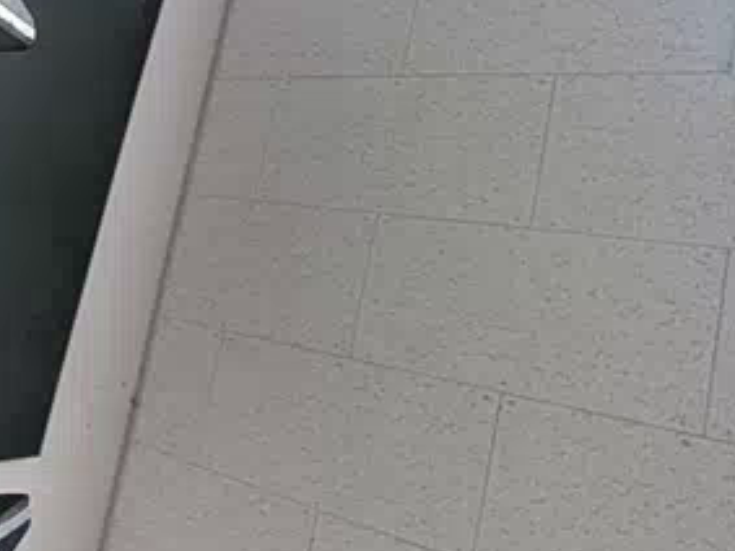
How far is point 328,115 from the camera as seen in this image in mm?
1215

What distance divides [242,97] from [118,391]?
0.734 metres

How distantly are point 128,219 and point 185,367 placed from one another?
0.350 metres

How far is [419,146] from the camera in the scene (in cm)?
113.0

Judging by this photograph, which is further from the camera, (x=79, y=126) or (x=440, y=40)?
(x=440, y=40)

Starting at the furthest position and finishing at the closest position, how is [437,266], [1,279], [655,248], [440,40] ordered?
[440,40]
[437,266]
[655,248]
[1,279]

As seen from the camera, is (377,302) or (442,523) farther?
(377,302)

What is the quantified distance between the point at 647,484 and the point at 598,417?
0.118 metres

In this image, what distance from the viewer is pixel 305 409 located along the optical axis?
1115 millimetres

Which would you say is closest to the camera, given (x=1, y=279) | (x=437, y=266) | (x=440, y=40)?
(x=1, y=279)

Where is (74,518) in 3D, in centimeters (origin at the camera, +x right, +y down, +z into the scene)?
(-62.4, 51.8, 113.5)

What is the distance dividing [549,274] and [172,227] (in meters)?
0.832

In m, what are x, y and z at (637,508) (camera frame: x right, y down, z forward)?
(0.415, 0.360, 0.905)

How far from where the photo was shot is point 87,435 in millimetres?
1136

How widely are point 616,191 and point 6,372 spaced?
1.096m

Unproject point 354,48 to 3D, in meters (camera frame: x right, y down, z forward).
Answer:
(-0.030, -0.495, 1.220)

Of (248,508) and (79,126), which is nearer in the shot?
(79,126)

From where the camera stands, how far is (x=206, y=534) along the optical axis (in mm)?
1140

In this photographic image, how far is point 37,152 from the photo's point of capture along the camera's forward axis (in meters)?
0.899

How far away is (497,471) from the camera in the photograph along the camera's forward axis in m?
0.980

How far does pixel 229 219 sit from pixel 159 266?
0.202m

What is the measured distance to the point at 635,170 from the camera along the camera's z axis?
99.2 centimetres

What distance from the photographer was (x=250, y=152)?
1.268 m
